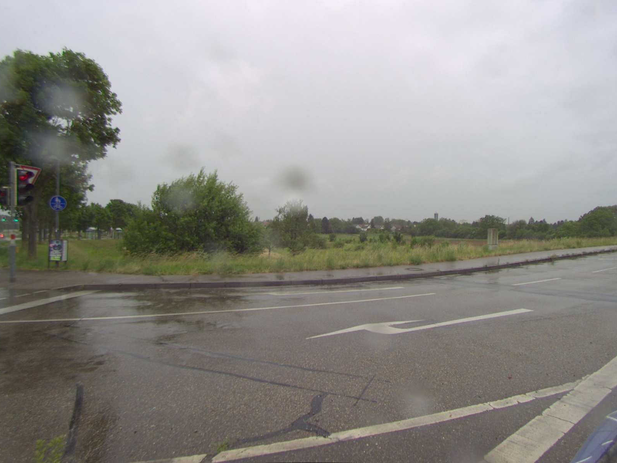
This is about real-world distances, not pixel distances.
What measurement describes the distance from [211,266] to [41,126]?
29.7 ft

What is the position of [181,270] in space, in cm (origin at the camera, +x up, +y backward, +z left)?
(-134, -1371, 455)

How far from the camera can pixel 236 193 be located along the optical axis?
2528 cm

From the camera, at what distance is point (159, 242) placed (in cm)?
2079

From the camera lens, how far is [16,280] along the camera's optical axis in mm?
12222

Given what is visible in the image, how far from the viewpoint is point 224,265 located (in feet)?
45.6

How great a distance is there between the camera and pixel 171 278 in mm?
11906

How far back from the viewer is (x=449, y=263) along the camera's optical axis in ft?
53.8

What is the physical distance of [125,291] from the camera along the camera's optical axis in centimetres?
1107

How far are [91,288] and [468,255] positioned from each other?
16434mm

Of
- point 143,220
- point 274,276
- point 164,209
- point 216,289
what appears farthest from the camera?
point 143,220

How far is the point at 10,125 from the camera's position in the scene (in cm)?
1535

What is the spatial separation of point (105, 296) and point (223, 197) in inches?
538

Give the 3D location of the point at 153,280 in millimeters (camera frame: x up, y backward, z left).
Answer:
(-1408, -11468, 4626)

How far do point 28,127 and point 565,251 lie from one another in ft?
94.8

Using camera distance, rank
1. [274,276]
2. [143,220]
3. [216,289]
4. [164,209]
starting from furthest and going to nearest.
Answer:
[143,220] → [164,209] → [274,276] → [216,289]

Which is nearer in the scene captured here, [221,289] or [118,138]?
[221,289]

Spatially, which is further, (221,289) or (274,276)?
(274,276)

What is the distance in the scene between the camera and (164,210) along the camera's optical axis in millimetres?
21706

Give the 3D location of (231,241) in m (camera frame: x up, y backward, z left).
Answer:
(-0.54, -21.22, 4.28)

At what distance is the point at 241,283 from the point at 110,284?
373 centimetres

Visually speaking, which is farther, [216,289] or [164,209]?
[164,209]

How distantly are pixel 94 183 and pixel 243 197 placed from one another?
8519 millimetres
